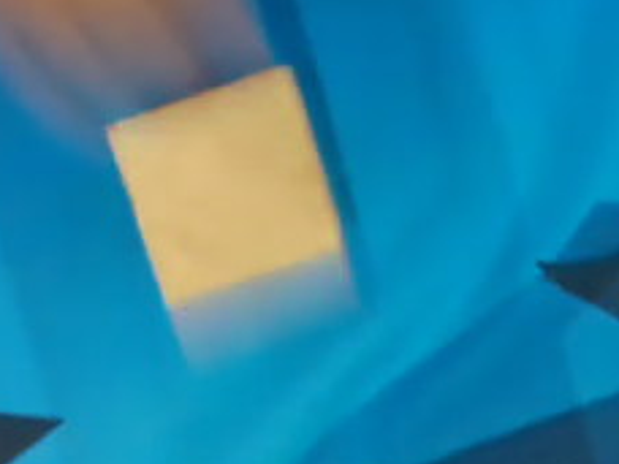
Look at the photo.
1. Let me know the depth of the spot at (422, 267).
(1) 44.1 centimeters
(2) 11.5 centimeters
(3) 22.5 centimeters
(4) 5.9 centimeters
(1) 44.1 centimeters
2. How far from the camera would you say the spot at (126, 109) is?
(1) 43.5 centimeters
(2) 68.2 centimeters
(1) 43.5 centimeters
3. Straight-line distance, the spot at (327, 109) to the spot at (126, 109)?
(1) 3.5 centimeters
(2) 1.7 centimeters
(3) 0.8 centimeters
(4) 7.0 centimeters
(4) 7.0 centimeters
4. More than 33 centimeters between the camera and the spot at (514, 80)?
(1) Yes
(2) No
(1) Yes
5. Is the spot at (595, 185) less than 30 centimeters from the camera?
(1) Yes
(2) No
(2) No
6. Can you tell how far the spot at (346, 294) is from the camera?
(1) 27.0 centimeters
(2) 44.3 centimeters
(2) 44.3 centimeters
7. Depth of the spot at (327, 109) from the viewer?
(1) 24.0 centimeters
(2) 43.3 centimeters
(2) 43.3 centimeters
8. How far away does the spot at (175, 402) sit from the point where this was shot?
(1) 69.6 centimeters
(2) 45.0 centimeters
(2) 45.0 centimeters
